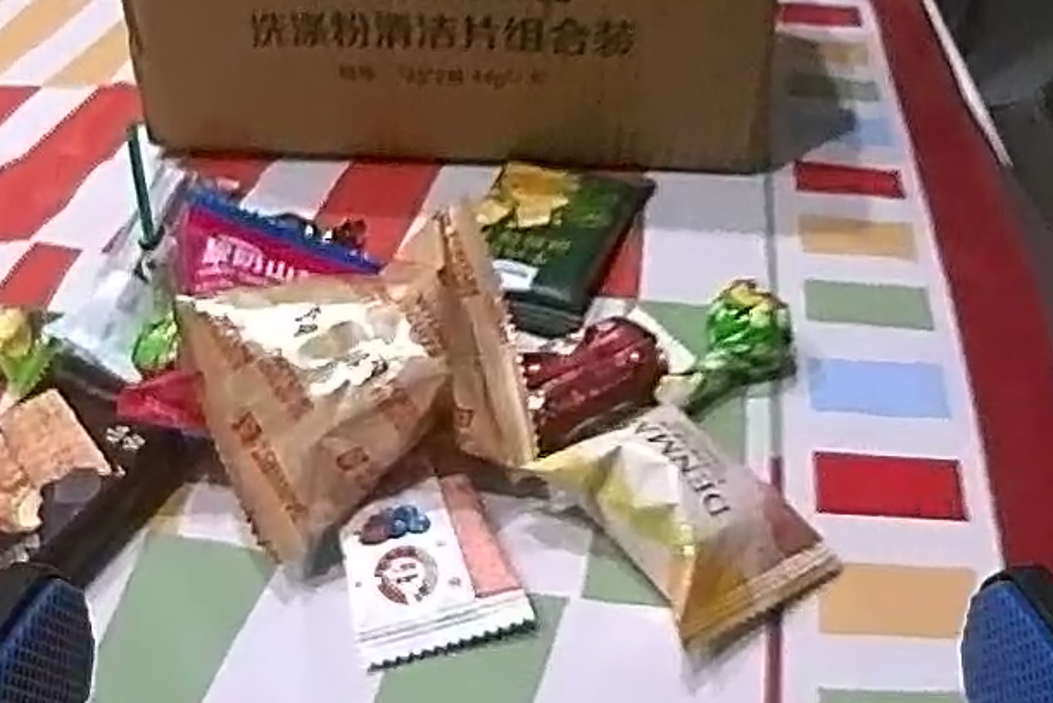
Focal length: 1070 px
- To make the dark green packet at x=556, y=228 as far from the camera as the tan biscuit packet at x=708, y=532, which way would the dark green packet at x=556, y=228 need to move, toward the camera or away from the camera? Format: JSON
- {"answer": "toward the camera"}
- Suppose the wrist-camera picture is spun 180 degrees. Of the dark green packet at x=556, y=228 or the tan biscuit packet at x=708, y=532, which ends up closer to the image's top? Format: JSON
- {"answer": "the tan biscuit packet"}
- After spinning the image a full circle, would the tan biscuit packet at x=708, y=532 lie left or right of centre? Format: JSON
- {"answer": "right"}
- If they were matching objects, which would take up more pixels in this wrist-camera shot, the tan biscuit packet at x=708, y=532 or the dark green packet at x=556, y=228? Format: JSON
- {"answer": "the tan biscuit packet"}
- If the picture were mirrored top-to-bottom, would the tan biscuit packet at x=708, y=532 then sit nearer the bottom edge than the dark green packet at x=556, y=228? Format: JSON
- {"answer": "no"}
